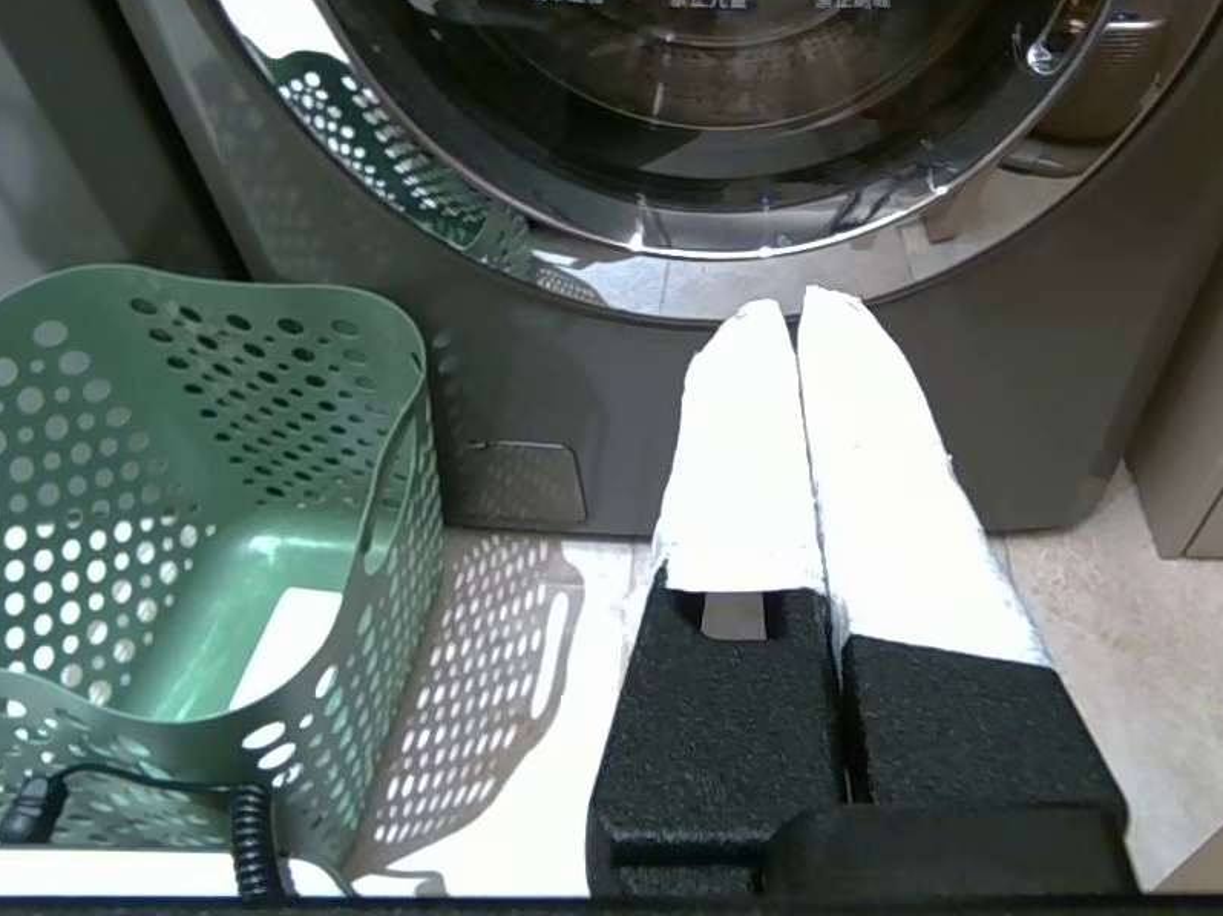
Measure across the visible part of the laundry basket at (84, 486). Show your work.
True span ≈ 32.7 cm
Endpoints: (51, 769), (111, 267)
Apparent span = √((111 − 51)² + (769 − 267)²) = 506 px
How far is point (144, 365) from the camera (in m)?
0.743
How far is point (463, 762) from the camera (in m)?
0.757
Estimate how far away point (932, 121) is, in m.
0.558
